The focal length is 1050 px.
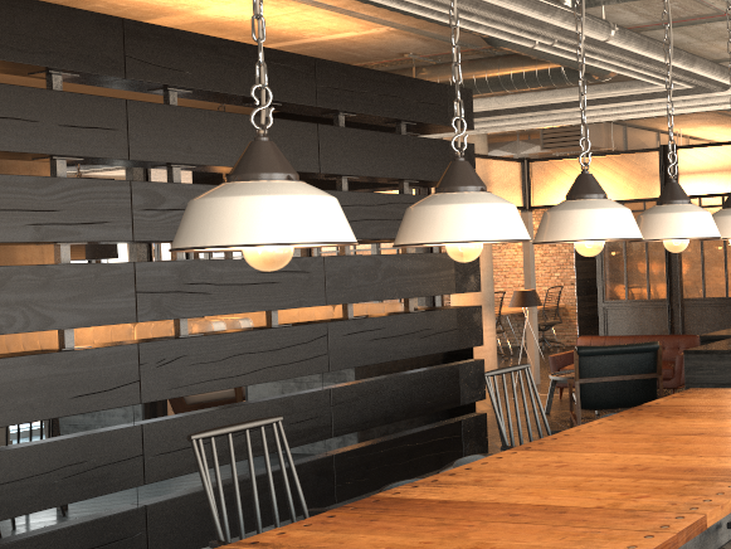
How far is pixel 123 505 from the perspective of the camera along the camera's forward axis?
565cm

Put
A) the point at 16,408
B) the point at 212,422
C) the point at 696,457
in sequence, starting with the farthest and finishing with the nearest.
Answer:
the point at 212,422 > the point at 16,408 > the point at 696,457

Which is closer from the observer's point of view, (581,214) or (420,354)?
(581,214)

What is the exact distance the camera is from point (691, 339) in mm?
10684

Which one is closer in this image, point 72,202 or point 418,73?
point 72,202

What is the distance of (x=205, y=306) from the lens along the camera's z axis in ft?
19.5

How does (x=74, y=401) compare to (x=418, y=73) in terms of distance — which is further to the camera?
(x=418, y=73)

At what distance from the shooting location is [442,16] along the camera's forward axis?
211 inches

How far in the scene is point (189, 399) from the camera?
5.93m

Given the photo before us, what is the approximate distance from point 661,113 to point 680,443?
5.58 m

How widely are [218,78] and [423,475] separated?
9.38 feet

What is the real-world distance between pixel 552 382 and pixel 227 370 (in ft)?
16.1

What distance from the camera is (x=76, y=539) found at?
540 cm

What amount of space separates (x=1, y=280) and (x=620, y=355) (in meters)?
4.78

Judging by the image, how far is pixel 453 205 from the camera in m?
2.76

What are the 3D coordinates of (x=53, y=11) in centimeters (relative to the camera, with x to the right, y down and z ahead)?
(-130, -117, 540)

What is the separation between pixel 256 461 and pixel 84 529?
1.02 meters

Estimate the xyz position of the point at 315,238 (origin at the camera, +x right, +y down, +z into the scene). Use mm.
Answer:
(-89, -72, 2257)

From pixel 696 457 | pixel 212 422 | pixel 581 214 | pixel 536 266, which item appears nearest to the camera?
pixel 581 214

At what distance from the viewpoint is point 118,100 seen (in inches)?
221

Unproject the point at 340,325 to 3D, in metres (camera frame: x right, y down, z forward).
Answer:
(-0.12, 0.30, 6.65)

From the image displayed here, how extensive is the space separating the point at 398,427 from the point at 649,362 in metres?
2.45

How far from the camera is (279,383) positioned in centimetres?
637
